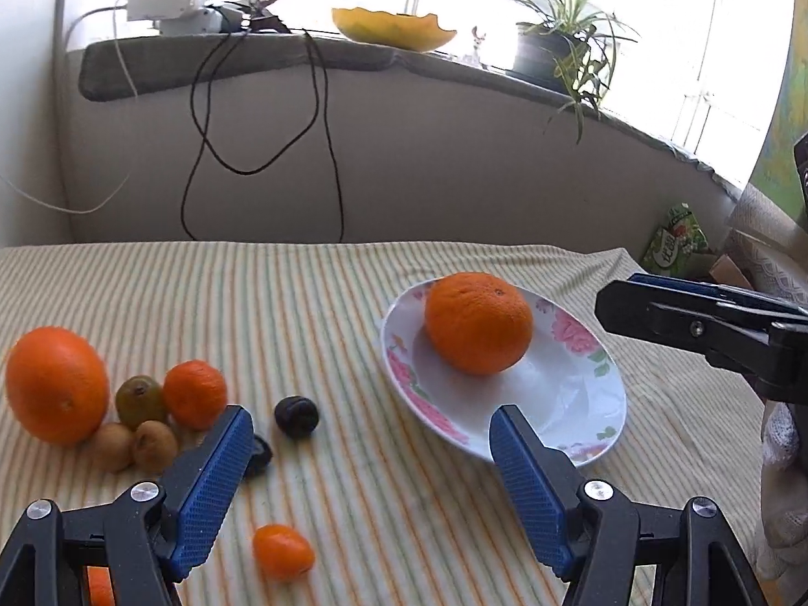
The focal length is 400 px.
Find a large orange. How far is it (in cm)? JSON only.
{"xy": [478, 322], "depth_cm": 23.1}
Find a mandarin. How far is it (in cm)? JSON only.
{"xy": [195, 394], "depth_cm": 18.8}
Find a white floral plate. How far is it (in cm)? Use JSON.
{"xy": [574, 394], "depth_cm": 25.2}
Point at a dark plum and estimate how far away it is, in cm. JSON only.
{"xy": [298, 414], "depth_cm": 20.4}
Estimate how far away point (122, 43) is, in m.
0.34
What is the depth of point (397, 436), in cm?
22.0
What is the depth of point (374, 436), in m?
0.22
